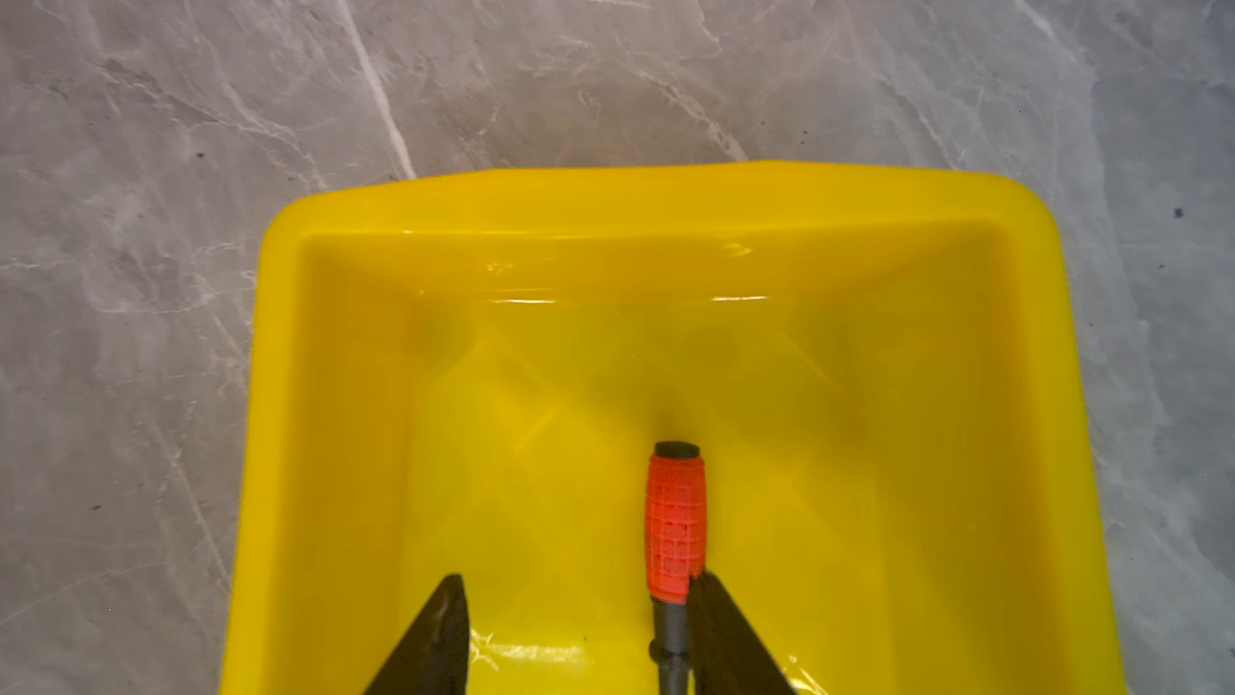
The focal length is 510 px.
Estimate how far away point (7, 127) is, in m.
0.229
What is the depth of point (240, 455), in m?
0.194
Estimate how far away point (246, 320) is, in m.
0.203
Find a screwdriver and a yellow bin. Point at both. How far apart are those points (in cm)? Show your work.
Screwdriver: pixel (674, 530), depth ≈ 15.5 cm
Yellow bin: pixel (655, 201), depth ≈ 11.8 cm
Offset in the image plane ≈ 8.6 cm
Depth offset = 15.5 - 11.8 = 3.7 cm
Straight-line distance = √(offset in the image plane² + depth offset²) = √(8.6² + 3.7²) = 9.4 cm
